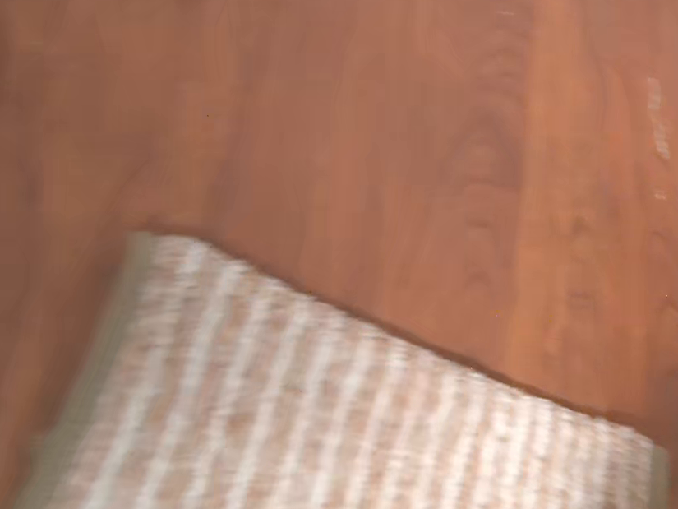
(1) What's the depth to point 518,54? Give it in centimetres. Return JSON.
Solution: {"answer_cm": 28.7}
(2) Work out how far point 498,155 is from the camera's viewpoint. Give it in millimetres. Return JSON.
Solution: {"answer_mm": 267}
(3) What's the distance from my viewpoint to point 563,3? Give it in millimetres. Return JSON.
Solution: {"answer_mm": 309}
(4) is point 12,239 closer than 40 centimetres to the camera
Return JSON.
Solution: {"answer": true}
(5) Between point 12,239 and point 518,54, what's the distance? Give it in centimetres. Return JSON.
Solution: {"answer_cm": 23.5}
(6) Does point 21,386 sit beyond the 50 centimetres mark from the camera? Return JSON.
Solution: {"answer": false}
